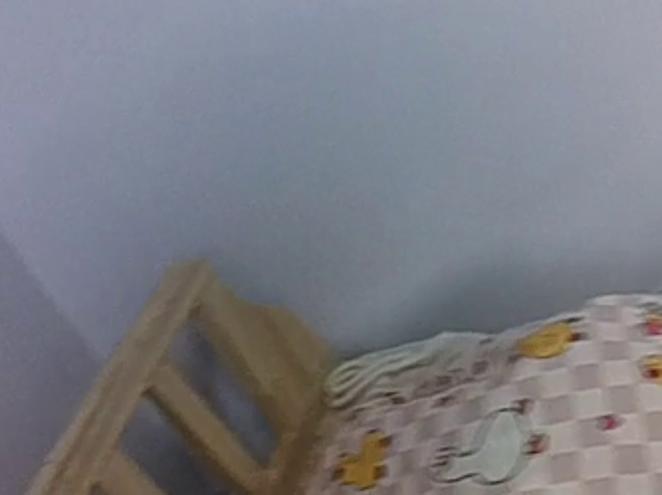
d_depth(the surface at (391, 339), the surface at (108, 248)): 3.5 in
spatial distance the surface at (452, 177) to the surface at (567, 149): 4.2 in
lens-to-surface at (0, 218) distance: 20.2 in
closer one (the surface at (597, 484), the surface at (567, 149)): the surface at (597, 484)
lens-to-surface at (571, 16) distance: 19.6 in
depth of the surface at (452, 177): 21.9 in
